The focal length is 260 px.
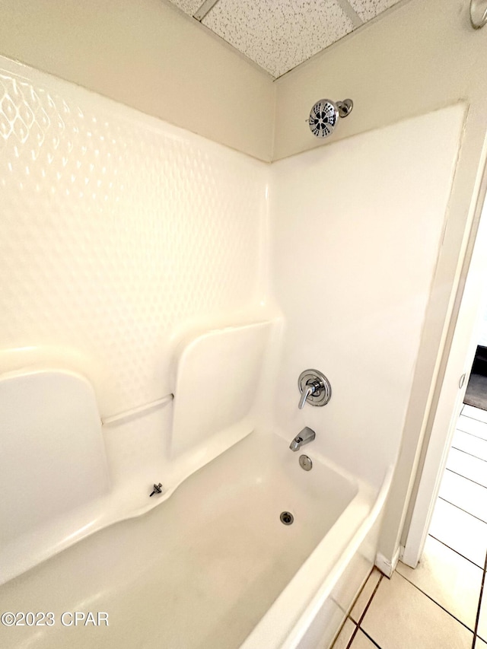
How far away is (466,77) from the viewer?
2.36 feet

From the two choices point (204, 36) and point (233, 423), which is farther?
point (233, 423)

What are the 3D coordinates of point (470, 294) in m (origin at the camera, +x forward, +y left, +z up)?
(0.84, -0.74, 0.10)

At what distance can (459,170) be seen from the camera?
2.47 feet

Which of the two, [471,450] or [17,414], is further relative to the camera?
[471,450]

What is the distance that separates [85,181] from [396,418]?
1329 mm

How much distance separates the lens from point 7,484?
704 mm

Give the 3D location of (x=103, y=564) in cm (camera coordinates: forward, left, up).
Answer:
(94, 51, -88)

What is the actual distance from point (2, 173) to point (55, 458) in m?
0.80

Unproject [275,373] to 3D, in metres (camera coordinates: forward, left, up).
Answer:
(1.36, -0.17, -0.26)

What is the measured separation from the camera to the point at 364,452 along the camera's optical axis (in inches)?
42.4

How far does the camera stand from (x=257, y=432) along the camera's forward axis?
1.41 m

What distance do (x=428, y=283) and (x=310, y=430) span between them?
810 mm

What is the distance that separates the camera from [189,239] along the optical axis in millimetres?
1019

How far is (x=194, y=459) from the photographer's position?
117 cm

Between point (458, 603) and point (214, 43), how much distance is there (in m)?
2.36

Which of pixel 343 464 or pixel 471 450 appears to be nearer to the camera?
pixel 343 464

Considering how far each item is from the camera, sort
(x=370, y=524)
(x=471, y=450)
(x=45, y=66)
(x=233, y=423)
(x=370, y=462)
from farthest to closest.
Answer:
(x=471, y=450) > (x=233, y=423) > (x=370, y=462) > (x=370, y=524) > (x=45, y=66)

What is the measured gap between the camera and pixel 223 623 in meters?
0.91

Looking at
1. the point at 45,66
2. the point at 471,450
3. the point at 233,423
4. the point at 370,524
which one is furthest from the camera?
the point at 471,450

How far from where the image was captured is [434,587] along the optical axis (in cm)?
108

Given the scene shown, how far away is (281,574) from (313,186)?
5.36 ft

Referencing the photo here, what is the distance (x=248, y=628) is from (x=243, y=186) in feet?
5.64
